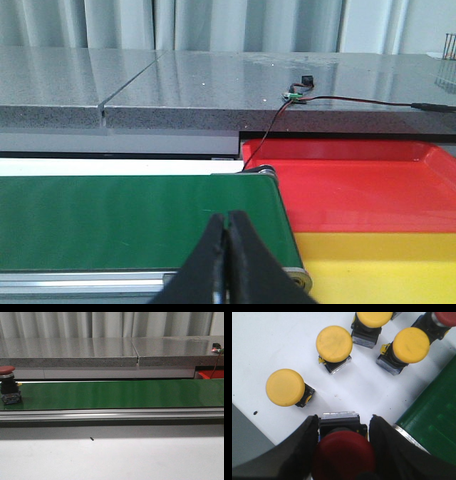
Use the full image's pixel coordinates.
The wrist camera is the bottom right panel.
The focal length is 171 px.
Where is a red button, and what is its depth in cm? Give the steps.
Position in the image: (343, 455)
Opposite edges: (314, 455), (373, 455)
Apparent size = 373 - 314 = 59 px
Real size ≈ 3.6 cm
Depth = focal length × real size / apparent size = 171 × 3.6 / 59 = 10.4 cm
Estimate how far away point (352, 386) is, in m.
0.250
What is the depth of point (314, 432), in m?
0.115
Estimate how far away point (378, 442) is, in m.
0.107
